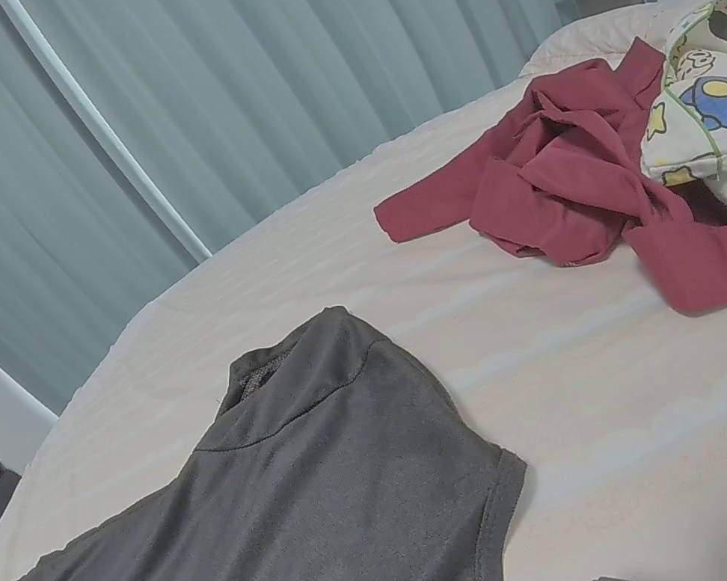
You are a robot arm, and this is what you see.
The surface at [336, 465] and the surface at [112, 445]: how much farther off is the second one, in millimeters?
Answer:
264 millimetres
So how much further back is the surface at [194, 555] than the surface at [260, 559], then, in millimeters?
Answer:
30 millimetres
Determine whether the surface at [366, 563] is located at a distance greater than 260 millimetres from the camera. (Y/N)
Answer:
N
Determine whether the surface at [349, 259] or the surface at [74, 343] is closer to the camera.
Answer:
The surface at [349, 259]
How far apart, point to point, are the surface at [194, 555] and the surface at [336, 465], in millimeters?
Answer:
115 millimetres
